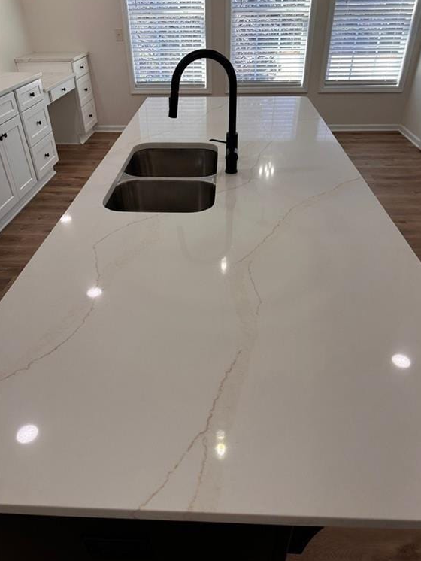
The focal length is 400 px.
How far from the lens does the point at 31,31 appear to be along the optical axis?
15.1 feet

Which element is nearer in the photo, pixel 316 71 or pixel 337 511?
pixel 337 511

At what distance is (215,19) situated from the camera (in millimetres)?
4451

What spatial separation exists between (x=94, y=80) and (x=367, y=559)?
17.3ft

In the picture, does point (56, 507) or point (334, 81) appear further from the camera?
point (334, 81)

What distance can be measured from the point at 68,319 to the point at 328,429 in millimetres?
570

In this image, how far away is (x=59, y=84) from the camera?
13.2 feet

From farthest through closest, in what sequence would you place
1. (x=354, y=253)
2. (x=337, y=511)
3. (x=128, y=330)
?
(x=354, y=253), (x=128, y=330), (x=337, y=511)

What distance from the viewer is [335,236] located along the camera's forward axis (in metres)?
1.14

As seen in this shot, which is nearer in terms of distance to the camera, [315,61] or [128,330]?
[128,330]

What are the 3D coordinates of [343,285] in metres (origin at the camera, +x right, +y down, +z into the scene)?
(0.32, 0.01, 0.95)

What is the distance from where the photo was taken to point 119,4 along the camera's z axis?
14.5 feet

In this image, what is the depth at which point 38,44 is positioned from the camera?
4.70 m

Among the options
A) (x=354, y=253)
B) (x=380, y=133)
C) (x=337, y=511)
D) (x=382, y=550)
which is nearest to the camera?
(x=337, y=511)

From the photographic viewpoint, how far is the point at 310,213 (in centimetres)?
125

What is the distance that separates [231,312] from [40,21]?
202 inches

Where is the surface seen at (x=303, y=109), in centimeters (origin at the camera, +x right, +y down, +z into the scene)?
(54, -99, 230)

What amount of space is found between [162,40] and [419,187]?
3.30 m

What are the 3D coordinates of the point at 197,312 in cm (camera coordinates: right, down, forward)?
(-3, 7, 88)

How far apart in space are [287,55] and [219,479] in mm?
5122

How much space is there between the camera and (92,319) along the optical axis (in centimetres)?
87

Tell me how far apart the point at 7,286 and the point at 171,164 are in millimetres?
1446

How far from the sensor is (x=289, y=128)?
200 cm
